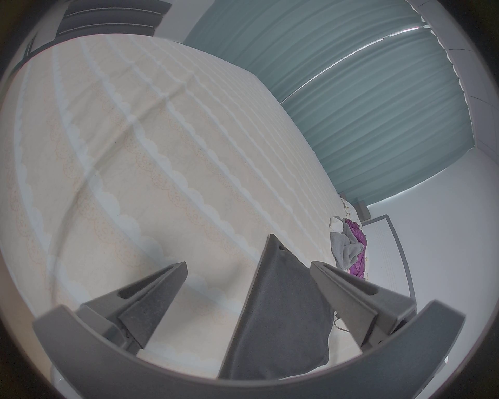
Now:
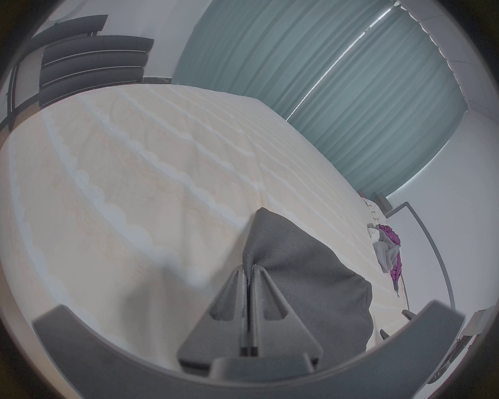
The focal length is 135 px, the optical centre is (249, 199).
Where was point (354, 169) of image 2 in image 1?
[340, 167]
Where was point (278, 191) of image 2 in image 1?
[190, 108]
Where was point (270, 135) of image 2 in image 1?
[234, 89]
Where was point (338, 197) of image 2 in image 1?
[297, 168]
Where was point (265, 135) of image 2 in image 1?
[225, 85]
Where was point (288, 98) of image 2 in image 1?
[288, 81]
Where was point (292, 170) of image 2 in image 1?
[233, 112]
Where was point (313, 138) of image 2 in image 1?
[305, 126]
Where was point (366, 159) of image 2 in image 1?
[354, 161]
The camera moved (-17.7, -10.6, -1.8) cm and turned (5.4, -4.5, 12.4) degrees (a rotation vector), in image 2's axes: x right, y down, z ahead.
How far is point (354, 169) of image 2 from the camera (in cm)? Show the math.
Same point in image 1: (340, 167)
Lens distortion: too large to triangulate
Estimated depth ≈ 136.2 cm
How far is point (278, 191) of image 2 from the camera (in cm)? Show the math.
Same point in image 1: (190, 108)
Lens distortion: too large to triangulate
Estimated depth ≈ 24.8 cm
